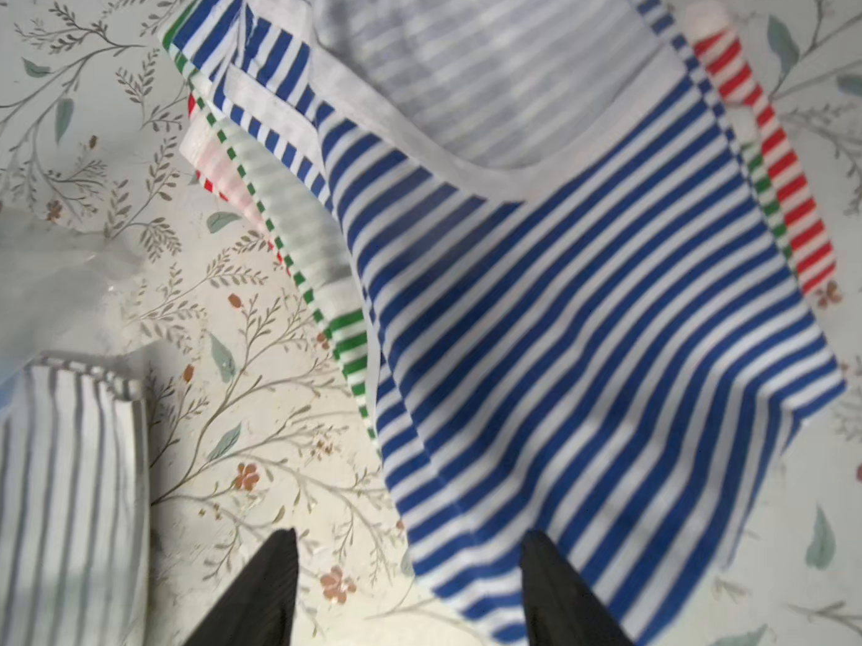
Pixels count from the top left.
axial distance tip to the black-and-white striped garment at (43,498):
12.3 centimeters
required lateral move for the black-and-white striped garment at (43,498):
left
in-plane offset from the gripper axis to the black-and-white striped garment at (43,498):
23.4 centimeters to the left and 12.5 centimeters down
